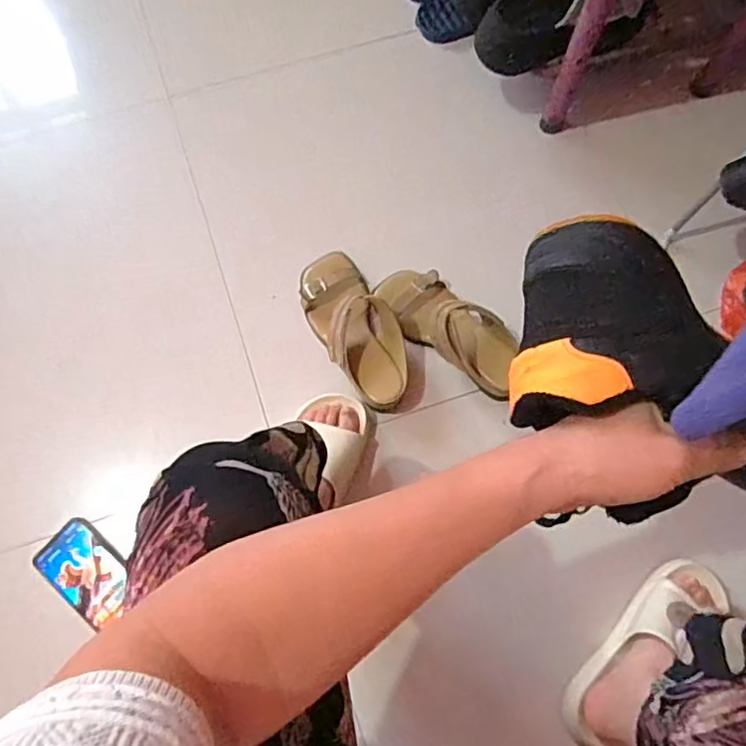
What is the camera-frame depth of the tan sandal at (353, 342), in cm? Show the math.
Edge pixels: (303, 270), (403, 398)
True size across the view ≈ 21.9 cm
Size in pixels = √((403 - 303)² + (398 - 270)²) = 162 px
Focal length ≈ 610 px
Distance from the camera = focal length × true size / size in pixels = 610 × 21.9 / 162 = 82.5 cm
